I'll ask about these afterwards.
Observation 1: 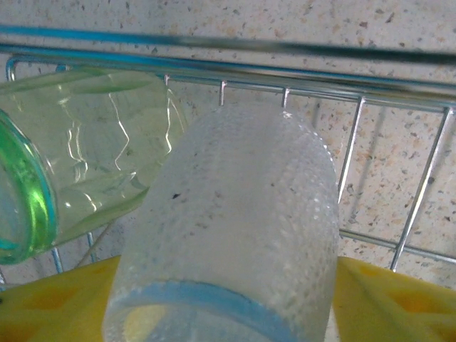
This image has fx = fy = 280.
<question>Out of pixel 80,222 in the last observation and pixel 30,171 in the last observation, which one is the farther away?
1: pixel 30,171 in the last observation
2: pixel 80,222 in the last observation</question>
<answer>2: pixel 80,222 in the last observation</answer>
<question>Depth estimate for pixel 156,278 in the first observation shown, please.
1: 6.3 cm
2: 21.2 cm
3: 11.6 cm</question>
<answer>1: 6.3 cm</answer>
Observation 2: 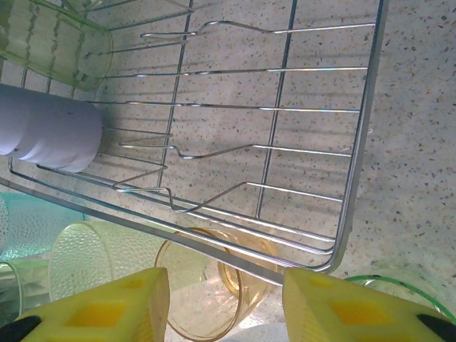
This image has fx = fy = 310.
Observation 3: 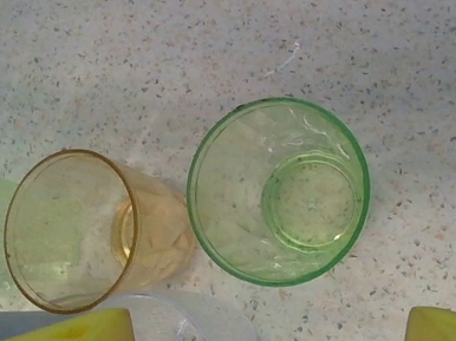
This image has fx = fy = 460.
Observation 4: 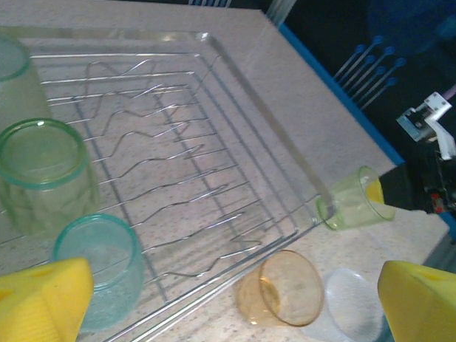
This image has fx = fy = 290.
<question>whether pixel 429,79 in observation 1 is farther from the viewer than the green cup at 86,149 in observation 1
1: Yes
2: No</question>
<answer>1: Yes</answer>
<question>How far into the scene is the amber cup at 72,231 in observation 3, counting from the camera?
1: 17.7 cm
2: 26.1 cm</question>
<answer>2: 26.1 cm</answer>
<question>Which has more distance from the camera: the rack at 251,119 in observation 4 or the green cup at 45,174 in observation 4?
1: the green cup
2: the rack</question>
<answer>2: the rack</answer>
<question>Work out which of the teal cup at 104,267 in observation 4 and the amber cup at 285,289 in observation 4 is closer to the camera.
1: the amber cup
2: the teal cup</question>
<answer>2: the teal cup</answer>
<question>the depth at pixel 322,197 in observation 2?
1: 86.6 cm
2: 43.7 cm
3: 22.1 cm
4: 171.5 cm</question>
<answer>3: 22.1 cm</answer>
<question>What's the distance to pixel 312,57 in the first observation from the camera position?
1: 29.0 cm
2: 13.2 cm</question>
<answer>2: 13.2 cm</answer>
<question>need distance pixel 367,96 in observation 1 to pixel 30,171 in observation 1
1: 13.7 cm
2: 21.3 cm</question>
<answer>1: 13.7 cm</answer>
